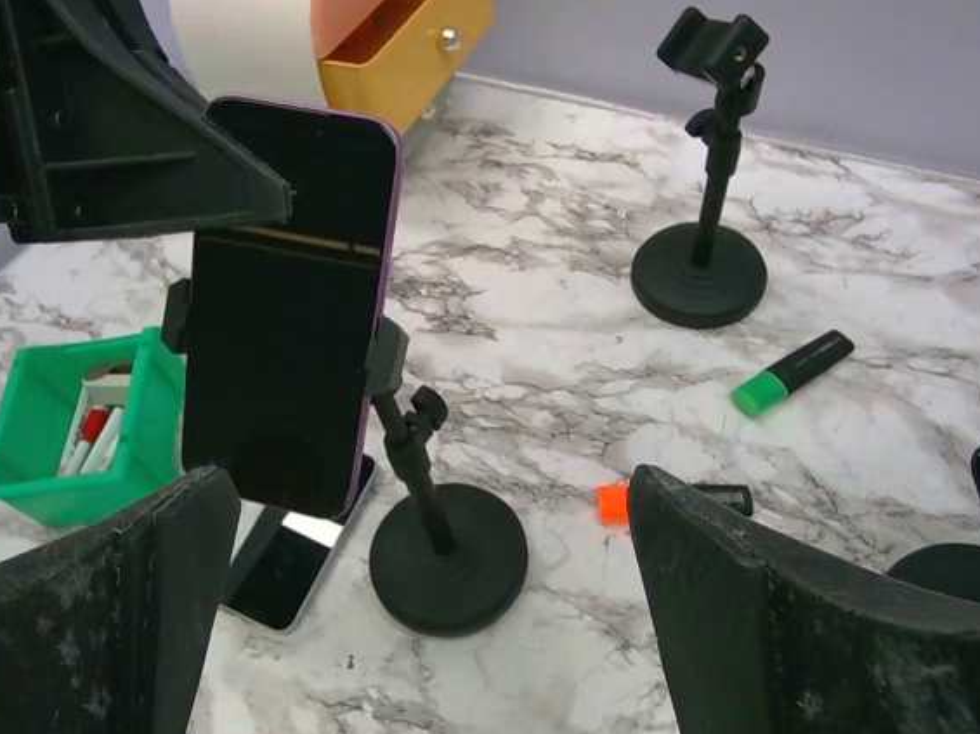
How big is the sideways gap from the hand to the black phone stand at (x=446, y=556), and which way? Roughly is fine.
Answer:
right: 1 mm
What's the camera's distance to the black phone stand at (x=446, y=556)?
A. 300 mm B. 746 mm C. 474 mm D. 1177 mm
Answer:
C.
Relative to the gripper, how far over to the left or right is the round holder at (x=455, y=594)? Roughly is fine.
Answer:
right: 7 mm
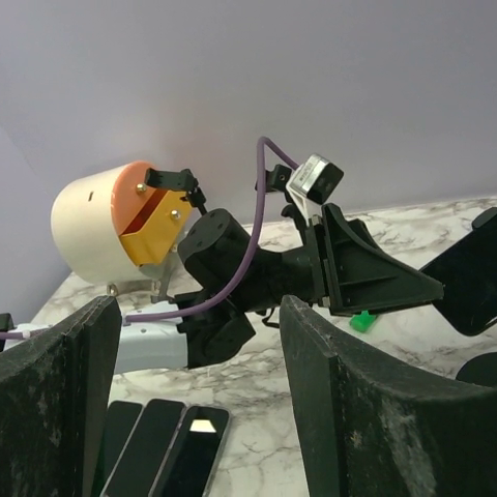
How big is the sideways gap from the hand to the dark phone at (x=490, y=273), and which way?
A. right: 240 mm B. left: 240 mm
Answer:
A.
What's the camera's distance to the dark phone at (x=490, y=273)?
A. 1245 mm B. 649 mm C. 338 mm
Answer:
C.
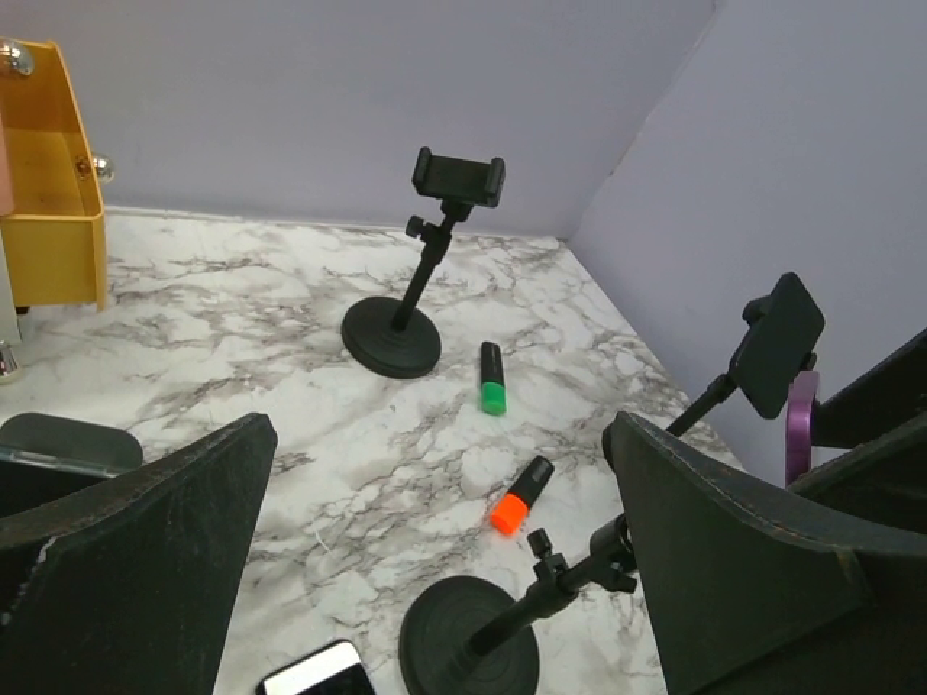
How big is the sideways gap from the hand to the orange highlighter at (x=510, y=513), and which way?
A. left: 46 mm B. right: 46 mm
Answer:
B.
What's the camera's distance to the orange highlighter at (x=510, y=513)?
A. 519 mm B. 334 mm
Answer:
A.
